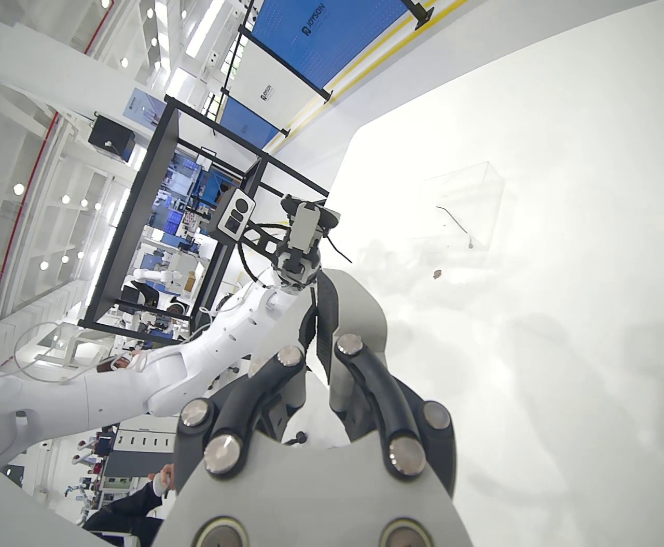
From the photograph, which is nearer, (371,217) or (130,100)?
(371,217)

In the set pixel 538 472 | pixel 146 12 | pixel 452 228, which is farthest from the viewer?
pixel 146 12

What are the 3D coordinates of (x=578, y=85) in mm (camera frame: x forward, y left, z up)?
(260, -294, 216)

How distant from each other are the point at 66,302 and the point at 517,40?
619.9 cm

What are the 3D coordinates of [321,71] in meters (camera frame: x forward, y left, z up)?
(2.388, 0.062, 1.947)

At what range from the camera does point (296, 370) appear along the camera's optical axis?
0.261 feet

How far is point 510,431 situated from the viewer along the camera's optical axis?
0.217 metres

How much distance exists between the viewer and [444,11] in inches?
60.70

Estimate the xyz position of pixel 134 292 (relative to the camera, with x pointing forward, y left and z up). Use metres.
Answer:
(2.115, 1.667, -0.210)

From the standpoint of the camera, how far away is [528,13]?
3.314ft

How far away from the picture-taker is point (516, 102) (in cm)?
32.4

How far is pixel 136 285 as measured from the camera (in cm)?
214.6

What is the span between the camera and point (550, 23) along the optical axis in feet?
2.969

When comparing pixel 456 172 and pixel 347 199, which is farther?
pixel 347 199

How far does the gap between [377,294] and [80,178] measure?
5097 millimetres

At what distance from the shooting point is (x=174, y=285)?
247.7 centimetres

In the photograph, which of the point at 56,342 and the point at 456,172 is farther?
the point at 56,342

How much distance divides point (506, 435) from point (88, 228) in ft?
18.713

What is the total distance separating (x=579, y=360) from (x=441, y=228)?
0.714 ft

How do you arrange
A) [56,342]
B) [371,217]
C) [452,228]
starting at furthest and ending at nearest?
[56,342] > [371,217] > [452,228]

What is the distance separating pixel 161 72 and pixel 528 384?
5.696 m

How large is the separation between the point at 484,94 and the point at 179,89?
5204 mm

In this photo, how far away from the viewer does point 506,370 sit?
9.39 inches
